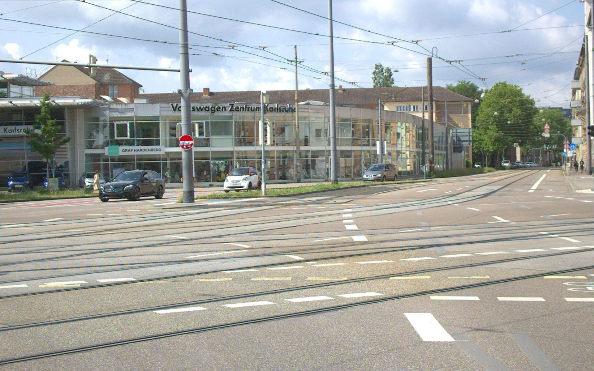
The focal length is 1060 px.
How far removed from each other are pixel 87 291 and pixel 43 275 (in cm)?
193

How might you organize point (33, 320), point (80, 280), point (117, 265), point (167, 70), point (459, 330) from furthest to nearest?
point (167, 70), point (117, 265), point (80, 280), point (33, 320), point (459, 330)

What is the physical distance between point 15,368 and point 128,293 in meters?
4.51

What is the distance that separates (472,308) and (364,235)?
33.8 feet

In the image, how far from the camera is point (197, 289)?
12.3 m

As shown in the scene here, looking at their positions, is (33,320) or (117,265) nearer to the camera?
(33,320)

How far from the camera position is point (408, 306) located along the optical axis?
34.6 ft

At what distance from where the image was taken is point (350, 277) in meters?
13.3

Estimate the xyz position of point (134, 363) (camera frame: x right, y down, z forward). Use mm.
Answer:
(-1177, 1320, 7760)

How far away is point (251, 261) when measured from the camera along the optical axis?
15759 mm

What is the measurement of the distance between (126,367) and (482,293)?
5.04 meters

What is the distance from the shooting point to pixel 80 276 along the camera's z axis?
14116 mm

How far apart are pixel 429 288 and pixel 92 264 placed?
19.7 ft

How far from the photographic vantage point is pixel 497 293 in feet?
37.6

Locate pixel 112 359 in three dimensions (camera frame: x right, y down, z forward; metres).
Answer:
(-1.37, 1.33, 7.99)

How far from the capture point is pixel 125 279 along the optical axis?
534 inches

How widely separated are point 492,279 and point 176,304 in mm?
4100

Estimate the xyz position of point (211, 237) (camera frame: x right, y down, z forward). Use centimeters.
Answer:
(-169, 113, 2151)

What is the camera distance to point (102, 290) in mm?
12385

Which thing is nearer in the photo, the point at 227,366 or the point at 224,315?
the point at 227,366

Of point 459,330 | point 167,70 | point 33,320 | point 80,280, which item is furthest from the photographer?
point 167,70

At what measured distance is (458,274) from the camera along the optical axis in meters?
13.4

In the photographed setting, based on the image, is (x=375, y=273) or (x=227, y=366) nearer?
(x=227, y=366)
